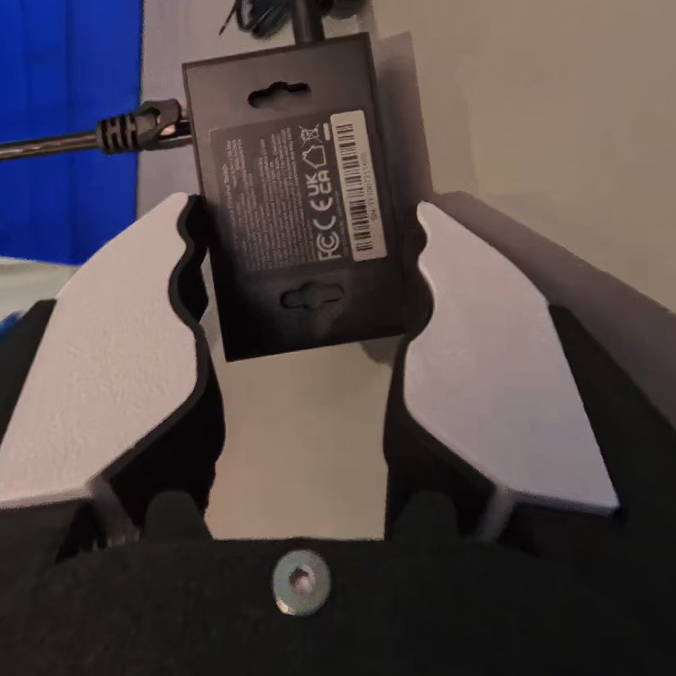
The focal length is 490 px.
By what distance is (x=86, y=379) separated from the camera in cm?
7.4

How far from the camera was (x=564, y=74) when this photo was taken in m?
0.102

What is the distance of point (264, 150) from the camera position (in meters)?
0.121

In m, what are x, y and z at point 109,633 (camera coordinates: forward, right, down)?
(0.050, -0.021, 0.026)

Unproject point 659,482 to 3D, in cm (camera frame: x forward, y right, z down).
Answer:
(7.0, 4.0, 1.7)

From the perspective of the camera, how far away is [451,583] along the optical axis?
0.182ft

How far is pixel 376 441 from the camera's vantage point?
181 millimetres

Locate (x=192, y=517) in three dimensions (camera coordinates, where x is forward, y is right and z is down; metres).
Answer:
(0.061, -0.017, 0.020)

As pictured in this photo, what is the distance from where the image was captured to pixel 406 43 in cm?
13.4

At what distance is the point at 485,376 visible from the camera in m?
0.080

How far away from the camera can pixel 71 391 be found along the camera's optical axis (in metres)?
0.072

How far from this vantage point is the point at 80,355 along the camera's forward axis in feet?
0.253
